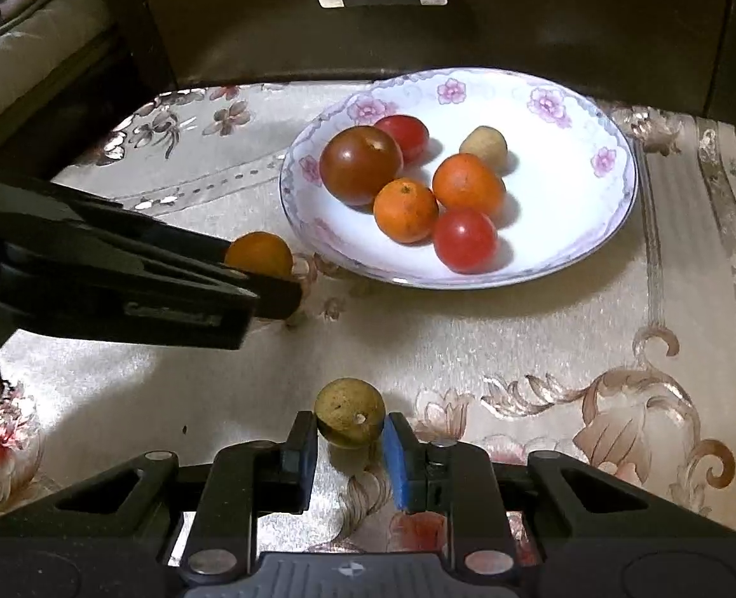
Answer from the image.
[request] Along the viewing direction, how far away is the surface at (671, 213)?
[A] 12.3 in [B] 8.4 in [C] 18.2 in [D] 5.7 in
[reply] [B]
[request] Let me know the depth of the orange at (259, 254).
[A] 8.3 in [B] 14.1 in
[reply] [A]
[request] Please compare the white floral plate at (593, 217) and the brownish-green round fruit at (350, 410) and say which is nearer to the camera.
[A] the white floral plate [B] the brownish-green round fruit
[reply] [B]
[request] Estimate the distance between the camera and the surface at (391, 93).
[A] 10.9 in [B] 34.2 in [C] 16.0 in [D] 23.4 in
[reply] [A]
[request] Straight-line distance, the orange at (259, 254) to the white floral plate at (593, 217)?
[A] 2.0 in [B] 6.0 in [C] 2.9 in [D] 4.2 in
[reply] [B]
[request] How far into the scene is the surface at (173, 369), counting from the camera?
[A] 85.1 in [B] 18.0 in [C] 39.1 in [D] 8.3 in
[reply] [D]
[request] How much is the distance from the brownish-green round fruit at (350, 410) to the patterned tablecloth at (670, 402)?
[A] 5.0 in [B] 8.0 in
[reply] [A]
